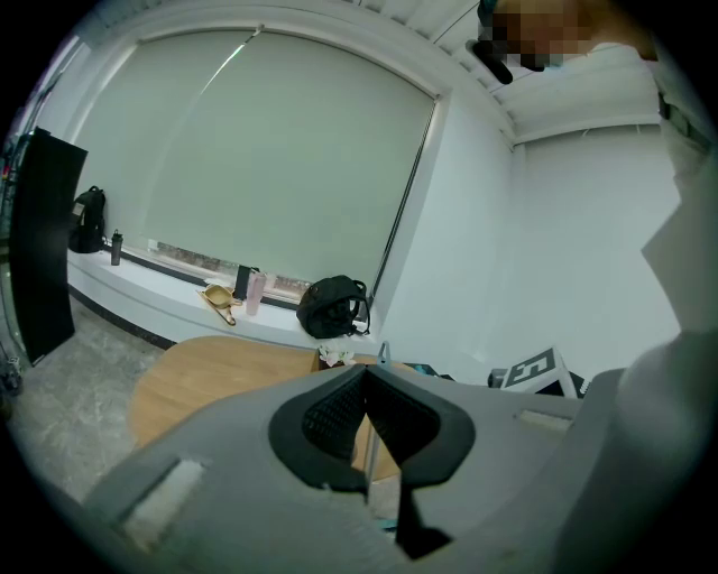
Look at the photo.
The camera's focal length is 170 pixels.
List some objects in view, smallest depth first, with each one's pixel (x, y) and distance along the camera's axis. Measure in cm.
1. beige dustpan: [218, 296], 80.5 cm
2. pink bottle: [257, 281], 82.0 cm
3. black backpack: [328, 309], 87.8 cm

